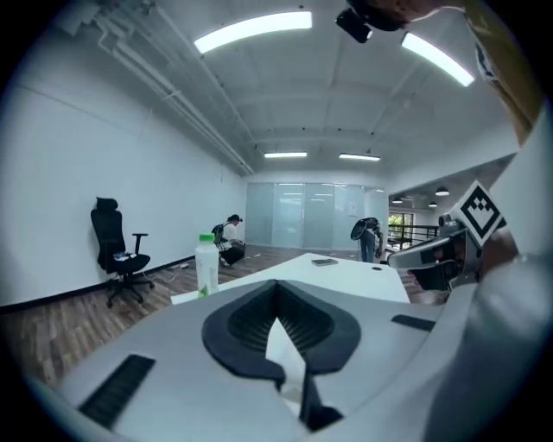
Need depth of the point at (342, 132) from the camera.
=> 3.26 m
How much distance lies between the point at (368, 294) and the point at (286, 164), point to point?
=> 4.82 m
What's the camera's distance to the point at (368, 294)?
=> 0.36 m
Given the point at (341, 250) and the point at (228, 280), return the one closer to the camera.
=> the point at (228, 280)
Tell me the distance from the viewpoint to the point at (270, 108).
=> 2.68 m
